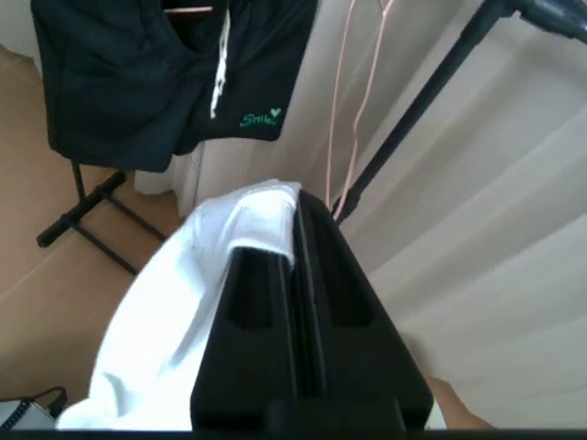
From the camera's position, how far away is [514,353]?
1.140 metres

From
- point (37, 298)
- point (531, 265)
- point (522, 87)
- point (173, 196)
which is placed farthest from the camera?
point (173, 196)

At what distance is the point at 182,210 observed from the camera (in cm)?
144.5

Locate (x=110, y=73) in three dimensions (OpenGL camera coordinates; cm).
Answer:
(-27.5, 22.0, -56.9)

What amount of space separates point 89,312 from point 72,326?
0.068m

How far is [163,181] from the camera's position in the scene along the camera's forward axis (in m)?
1.448

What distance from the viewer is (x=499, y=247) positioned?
0.921 m

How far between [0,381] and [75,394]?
211 millimetres

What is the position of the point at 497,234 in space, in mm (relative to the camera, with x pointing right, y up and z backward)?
(440, -30, -910)

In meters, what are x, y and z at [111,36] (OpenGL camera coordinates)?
(-0.250, 0.254, -0.521)

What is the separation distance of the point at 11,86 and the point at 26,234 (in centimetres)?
73.1

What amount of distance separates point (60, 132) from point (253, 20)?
386mm

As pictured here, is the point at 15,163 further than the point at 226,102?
Yes

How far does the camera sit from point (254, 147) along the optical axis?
43.12 inches

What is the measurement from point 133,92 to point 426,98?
1.428 ft

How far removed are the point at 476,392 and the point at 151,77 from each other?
4.565 feet

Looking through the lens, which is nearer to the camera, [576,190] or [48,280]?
[576,190]

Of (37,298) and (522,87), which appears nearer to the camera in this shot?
(522,87)

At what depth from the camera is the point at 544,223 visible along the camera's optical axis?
81.9cm

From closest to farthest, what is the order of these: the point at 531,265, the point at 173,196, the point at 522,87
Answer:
the point at 522,87 → the point at 531,265 → the point at 173,196

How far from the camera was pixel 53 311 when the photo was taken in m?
1.211

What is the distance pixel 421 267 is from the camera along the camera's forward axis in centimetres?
111.4

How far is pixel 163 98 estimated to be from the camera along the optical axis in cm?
65.8
